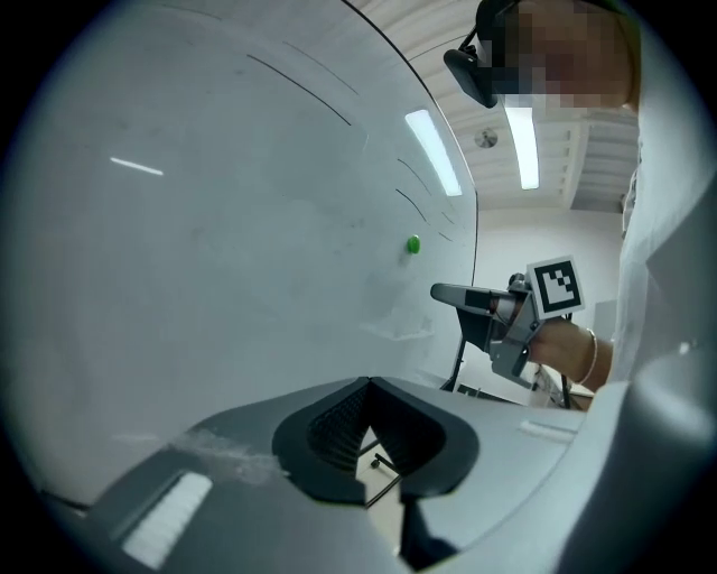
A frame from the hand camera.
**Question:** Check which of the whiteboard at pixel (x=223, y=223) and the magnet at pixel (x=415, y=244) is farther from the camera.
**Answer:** magnet

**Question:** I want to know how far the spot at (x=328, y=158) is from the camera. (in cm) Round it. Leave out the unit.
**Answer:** 14

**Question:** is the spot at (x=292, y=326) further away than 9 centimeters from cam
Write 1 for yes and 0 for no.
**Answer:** 1

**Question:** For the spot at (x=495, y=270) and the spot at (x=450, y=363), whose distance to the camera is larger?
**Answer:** spot at (x=495, y=270)

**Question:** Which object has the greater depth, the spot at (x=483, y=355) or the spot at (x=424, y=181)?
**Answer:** spot at (x=483, y=355)

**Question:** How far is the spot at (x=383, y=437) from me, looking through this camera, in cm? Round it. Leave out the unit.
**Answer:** 8

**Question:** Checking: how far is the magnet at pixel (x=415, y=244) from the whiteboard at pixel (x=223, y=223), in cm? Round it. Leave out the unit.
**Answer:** 24

